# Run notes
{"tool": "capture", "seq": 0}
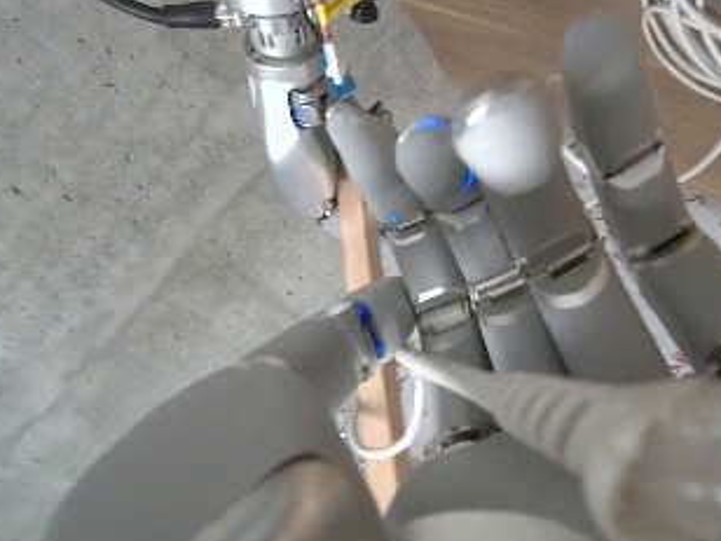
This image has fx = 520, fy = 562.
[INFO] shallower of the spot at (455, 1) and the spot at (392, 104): The spot at (455, 1).
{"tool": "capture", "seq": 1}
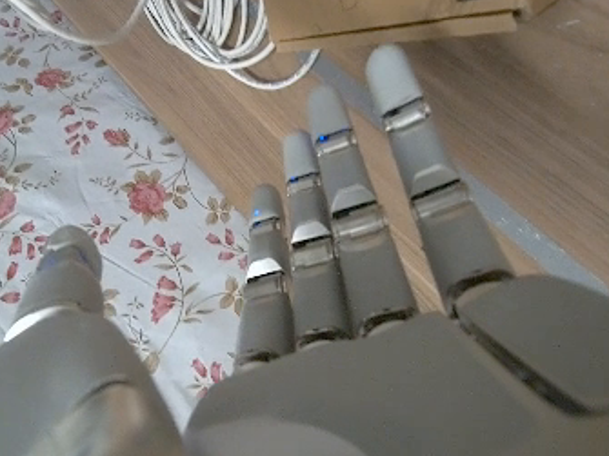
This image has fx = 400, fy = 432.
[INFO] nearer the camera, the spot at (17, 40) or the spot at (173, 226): The spot at (173, 226).
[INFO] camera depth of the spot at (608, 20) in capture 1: 8 inches.
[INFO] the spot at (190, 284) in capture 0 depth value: 36 inches.
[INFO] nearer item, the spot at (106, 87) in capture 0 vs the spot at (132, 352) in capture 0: The spot at (106, 87) in capture 0.
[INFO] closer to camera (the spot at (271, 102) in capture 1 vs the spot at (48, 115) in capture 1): The spot at (271, 102) in capture 1.
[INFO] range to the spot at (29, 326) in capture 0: 33 inches.
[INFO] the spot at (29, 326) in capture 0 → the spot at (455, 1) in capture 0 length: 29 inches.
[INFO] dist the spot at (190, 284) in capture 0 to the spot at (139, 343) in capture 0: 5 inches.
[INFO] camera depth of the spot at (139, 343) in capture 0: 36 inches.
